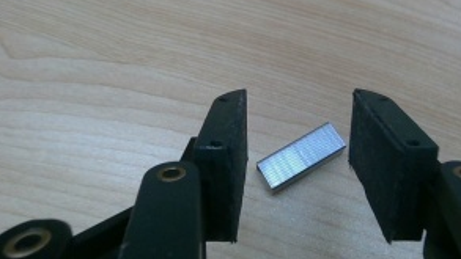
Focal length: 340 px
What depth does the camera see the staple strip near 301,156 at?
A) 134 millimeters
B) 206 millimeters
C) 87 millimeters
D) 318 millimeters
A
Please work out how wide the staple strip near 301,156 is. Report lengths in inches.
0.5 inches
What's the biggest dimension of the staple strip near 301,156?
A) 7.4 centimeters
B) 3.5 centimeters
B
